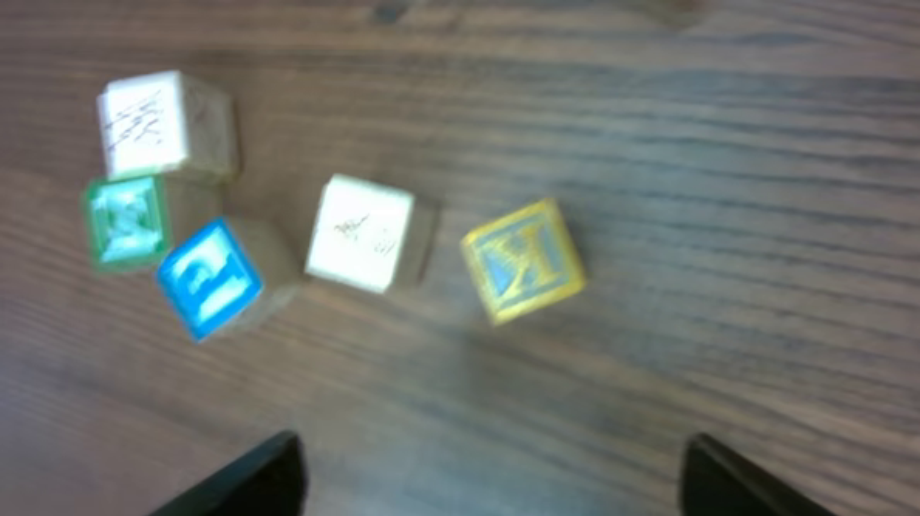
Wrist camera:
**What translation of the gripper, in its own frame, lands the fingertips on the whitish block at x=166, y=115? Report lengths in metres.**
Left by 0.111 m, then up by 0.051 m, then forward by 0.104 m

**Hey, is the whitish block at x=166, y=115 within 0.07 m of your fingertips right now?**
No

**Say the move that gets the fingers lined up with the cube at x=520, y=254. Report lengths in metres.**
Right by 0.009 m, then up by 0.015 m

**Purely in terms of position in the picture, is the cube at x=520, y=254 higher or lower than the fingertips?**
Higher

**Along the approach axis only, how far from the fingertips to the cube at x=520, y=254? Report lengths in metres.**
0.068 m

